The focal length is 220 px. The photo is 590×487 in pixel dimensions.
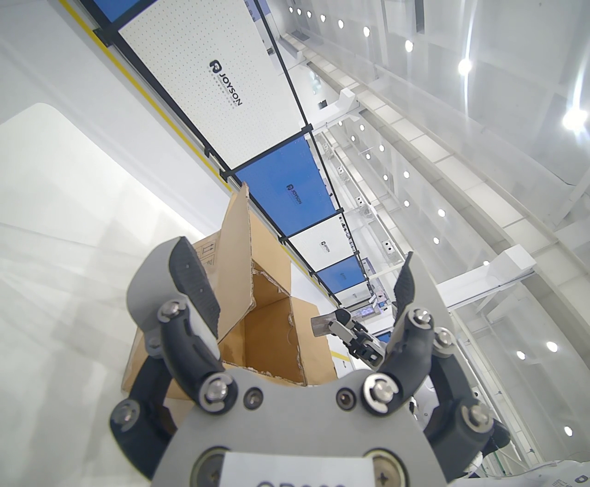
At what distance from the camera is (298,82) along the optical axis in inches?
280.58

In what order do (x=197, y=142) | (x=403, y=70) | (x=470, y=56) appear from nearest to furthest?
(x=197, y=142), (x=470, y=56), (x=403, y=70)

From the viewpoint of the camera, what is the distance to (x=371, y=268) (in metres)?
6.637

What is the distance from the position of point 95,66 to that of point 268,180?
1.779 meters

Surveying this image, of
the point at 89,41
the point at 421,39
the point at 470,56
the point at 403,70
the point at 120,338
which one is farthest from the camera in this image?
the point at 403,70

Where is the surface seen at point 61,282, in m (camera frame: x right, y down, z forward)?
(-0.324, 0.053, 0.279)

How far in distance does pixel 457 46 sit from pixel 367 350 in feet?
18.552

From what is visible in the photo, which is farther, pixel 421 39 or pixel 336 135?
pixel 336 135

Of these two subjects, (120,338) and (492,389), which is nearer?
(120,338)

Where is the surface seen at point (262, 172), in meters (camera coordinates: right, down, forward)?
(-0.454, -0.871, 2.666)

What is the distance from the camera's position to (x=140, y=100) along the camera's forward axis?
164.8 cm

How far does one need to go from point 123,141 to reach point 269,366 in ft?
5.322

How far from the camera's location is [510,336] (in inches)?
204.71

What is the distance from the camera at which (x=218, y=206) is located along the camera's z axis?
215.5 centimetres

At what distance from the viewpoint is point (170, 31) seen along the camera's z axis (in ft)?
5.084

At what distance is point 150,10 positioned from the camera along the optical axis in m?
1.427

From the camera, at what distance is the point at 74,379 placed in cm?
24.8

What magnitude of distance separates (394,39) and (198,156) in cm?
570.7

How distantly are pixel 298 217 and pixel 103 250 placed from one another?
3078 millimetres

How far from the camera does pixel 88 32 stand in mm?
1341

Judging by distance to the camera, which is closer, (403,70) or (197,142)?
(197,142)

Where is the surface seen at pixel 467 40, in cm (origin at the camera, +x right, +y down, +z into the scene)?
(288.4, -350.6, 339.6)

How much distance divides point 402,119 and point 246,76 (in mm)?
5494
